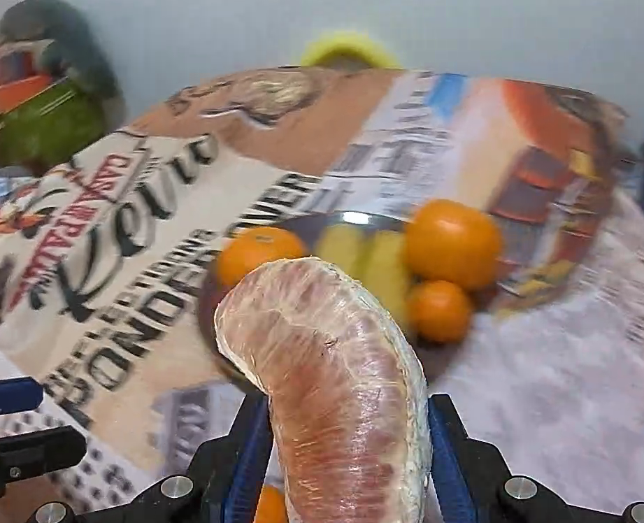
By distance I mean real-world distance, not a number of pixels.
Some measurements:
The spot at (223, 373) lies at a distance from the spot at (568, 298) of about 24.6 centimeters.
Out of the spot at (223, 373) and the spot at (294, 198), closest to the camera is the spot at (223, 373).
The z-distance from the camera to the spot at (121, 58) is 137.6 centimeters.
